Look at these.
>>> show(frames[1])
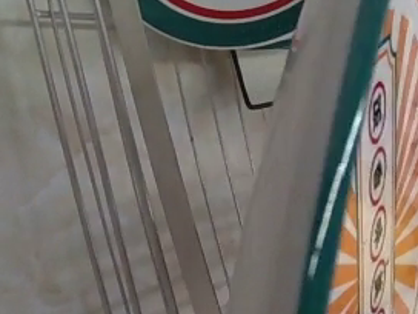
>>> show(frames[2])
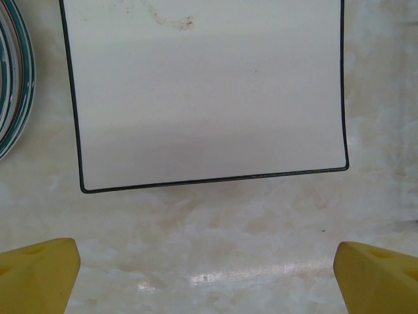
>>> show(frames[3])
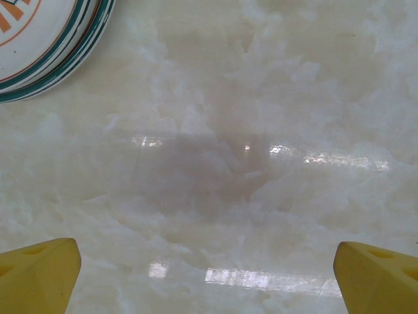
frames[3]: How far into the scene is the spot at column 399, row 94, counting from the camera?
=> Looks like 188 millimetres.
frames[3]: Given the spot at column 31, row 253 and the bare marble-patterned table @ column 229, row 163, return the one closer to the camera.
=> The spot at column 31, row 253 sits closer.
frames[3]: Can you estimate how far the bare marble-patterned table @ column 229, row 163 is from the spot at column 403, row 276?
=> Straight line: 143 millimetres.
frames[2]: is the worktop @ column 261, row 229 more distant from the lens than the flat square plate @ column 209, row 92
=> Yes
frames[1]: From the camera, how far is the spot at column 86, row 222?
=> The depth is 337 millimetres.
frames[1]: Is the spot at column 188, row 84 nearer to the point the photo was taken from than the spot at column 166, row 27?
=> No
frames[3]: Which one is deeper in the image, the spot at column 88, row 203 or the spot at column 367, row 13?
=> The spot at column 88, row 203, by depth.
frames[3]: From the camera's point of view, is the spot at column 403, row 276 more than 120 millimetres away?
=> No
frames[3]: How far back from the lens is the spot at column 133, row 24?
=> It's roughly 189 millimetres from the lens.
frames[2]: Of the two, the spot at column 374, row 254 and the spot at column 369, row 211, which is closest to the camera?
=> The spot at column 374, row 254 is in front.
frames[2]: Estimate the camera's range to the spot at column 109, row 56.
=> It's about 203 millimetres away.
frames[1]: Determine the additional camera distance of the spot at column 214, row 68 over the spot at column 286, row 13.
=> 109 millimetres.
